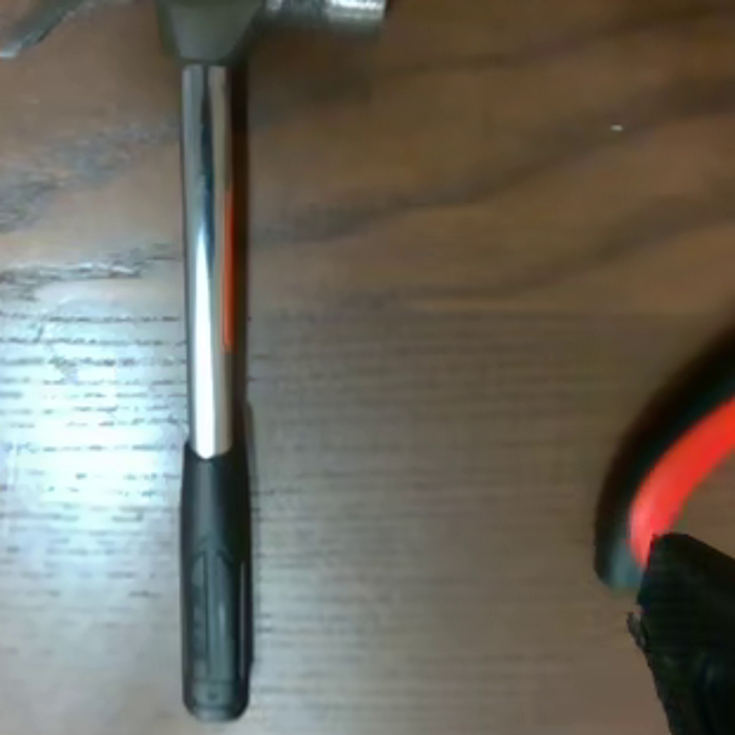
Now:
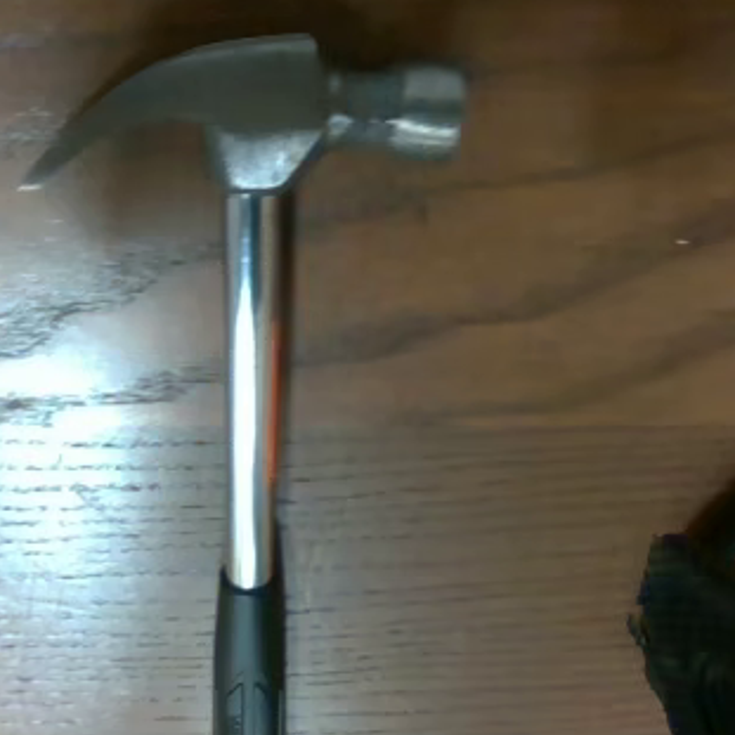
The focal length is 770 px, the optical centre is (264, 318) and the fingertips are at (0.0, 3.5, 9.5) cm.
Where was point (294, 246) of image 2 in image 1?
[247, 125]
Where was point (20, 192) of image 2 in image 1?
out of view
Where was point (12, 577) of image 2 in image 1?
[0, 447]
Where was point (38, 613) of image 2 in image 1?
[23, 484]
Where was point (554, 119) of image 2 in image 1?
[488, 4]
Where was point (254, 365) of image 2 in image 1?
[210, 239]
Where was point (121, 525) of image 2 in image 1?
[97, 399]
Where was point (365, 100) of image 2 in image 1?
out of view
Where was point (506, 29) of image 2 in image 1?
out of view
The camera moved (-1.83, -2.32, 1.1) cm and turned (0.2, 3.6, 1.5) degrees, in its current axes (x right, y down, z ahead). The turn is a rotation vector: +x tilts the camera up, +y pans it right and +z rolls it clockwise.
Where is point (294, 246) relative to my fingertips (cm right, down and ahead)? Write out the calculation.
In image 1: (247, 125)
Lens distortion: small
Without the rotation = (247, 125) rotated by (-0.2, -3.6, -1.5) degrees = (193, 128)
Shift in y = 128 - 246 = -118 px
Pixels from centre = 128 - 318 = -190 px
Depth = (focal length × move down - pixels from centre × move ahead) / shift = (770 × (-2.32) - (-190) × 1.1) / (-118) = (-1786.4 - (-209)) / (-118) = -1577.4 / (-118) = 13.4 cm
Right of the camera = (x - centre x) × depth / focal length = (294 - 264) × 13.4 / 770 = 0.5 cm
Down from the camera = (y - centre y) × depth / focal length = (246 - 318) × 13.4 / 770 = -1.3 cm
Offset = (right, down, depth) - fingertips = (0.5, -1.3, 13.4) - (0.0, 3.5, 9.5) = (0.5, -4.8, 3.9) cm
Between the fingers? no
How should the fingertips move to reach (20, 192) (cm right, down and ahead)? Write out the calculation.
In image 1: out of view, so can't triangulate
Depth ≈ 13.2 cm
Right of the camera = (x - centre x) × depth / focal length = (20 - 264) × 13.2 / 770 = -4.2 cm
Down from the camera = (y - centre y) × depth / focal length = (192 - 318) × 13.2 / 770 = -2.2 cm
Offset = (right, down, depth) - fingertips = (-4.2, -2.2, 13.2) - (0.0, 3.5, 9.5) = (-4.2, -5.7, 3.7) cm
Between the fingers? no
